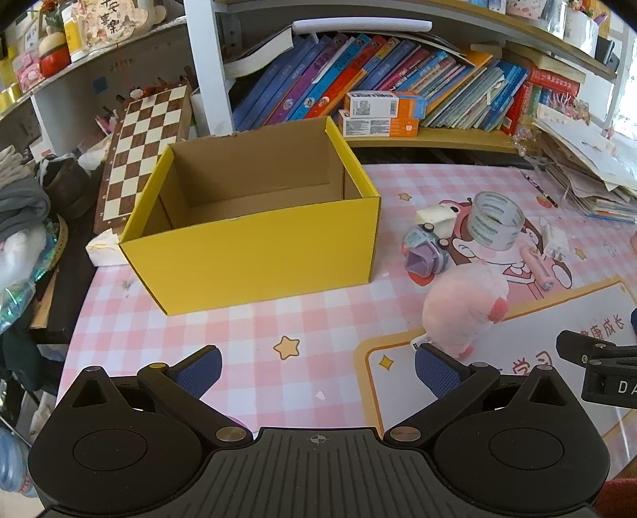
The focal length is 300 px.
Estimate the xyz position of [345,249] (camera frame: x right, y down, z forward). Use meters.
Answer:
(0.025, -0.025, 0.282)

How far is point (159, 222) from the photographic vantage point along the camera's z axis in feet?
1.024

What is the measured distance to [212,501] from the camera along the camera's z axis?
38 mm

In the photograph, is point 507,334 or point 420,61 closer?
point 507,334

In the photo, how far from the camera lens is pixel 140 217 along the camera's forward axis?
25.9 cm

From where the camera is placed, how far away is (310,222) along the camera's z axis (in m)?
0.251

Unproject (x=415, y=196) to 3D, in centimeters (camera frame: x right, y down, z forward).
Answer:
(15.1, -12.3, 43.9)

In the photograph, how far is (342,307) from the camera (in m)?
0.312

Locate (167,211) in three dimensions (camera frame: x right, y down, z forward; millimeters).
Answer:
(-193, -80, 334)

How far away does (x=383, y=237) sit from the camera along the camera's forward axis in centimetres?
38.0

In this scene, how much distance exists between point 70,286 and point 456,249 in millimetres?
548

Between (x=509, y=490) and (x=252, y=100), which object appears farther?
(x=252, y=100)

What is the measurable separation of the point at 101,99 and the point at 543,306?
3.381 feet

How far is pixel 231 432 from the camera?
2.42 inches

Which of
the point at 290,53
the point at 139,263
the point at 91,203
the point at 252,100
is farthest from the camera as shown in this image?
the point at 252,100

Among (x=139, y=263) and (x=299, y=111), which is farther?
(x=299, y=111)

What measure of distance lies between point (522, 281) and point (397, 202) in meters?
0.218

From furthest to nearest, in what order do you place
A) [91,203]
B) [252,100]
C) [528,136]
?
1. [528,136]
2. [252,100]
3. [91,203]

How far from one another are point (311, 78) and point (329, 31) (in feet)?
0.326

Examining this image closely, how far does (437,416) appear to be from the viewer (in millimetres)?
66

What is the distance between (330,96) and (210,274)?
0.407 meters

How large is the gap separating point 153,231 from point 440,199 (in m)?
0.412

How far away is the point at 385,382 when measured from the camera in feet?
0.841
